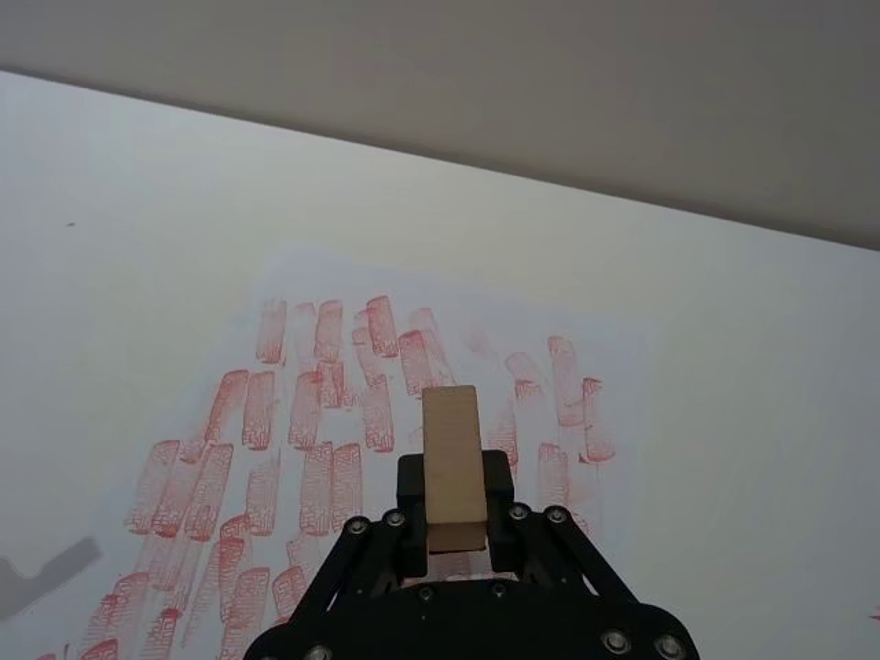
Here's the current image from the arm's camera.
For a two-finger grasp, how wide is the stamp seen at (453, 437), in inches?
0.7 in

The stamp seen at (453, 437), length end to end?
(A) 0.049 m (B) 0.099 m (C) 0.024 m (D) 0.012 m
(A)

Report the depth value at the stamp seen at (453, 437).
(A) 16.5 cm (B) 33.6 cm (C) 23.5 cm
(A)

